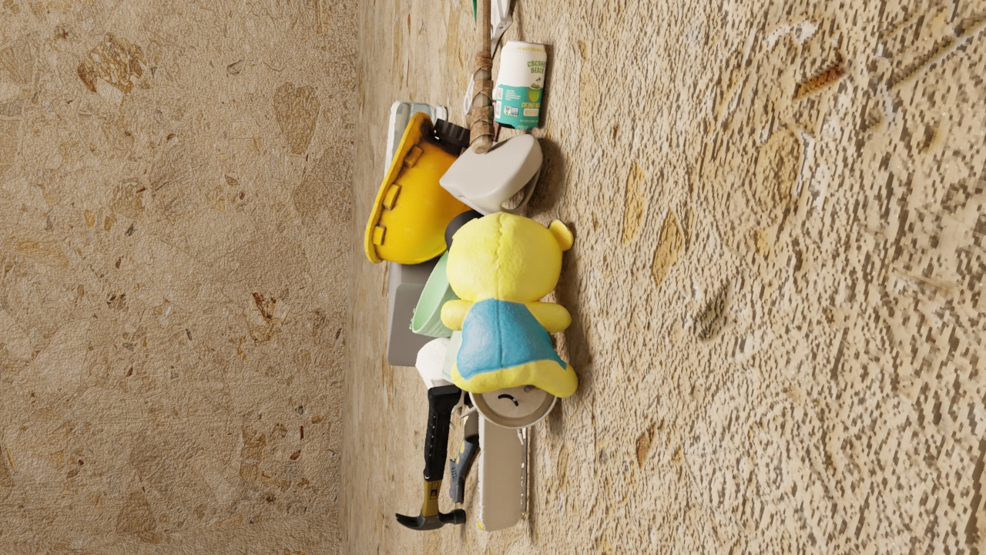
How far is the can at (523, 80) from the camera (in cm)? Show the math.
Endpoints: (526, 42), (514, 128)
True size: about 10.6 cm
Apparent size = sqrt((526 - 514)^2 + (128 - 42)^2) = 87 px
Focal length: about 710 px
Depth = focal length * true size / apparent size = 710 * 10.6 / 87 = 86.5 cm
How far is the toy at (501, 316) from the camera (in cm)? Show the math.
Endpoints: (508, 213), (508, 388)
True size: about 19.2 cm
Apparent size = 388 - 213 = 175 px
Depth = focal length * true size / apparent size = 710 * 19.2 / 175 = 77.9 cm
